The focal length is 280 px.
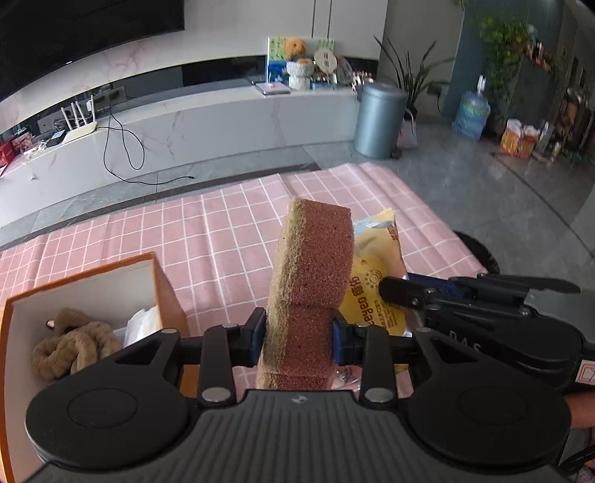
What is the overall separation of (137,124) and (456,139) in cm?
224.4

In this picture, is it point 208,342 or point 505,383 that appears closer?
point 505,383

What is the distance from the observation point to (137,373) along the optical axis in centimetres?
6.3

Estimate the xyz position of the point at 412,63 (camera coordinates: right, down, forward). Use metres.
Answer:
(0.820, -1.336, 1.550)

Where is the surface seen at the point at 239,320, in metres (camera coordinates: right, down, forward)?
(-0.072, 0.087, 0.328)

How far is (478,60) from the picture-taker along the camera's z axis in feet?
5.310

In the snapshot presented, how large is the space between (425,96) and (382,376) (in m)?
2.390

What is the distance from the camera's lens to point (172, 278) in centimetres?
36.3

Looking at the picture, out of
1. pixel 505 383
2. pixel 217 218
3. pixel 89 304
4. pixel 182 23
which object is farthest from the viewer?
pixel 182 23

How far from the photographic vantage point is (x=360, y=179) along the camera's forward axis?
55.2 centimetres

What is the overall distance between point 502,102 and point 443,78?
670mm

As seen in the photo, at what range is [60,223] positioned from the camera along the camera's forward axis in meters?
1.009

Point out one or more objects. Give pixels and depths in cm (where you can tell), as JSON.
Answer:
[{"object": "sponge", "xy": [311, 275], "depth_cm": 11.9}, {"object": "tan plush toy", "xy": [71, 344], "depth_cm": 20.3}, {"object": "pink checked cloth", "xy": [208, 238], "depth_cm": 42.1}, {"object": "orange box", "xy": [169, 294]}]

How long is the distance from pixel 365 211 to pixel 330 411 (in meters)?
0.457

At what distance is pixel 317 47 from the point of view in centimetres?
130.1

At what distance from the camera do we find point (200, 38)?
41.95 inches

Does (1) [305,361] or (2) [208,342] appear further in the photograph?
(1) [305,361]

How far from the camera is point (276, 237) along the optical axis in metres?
0.428
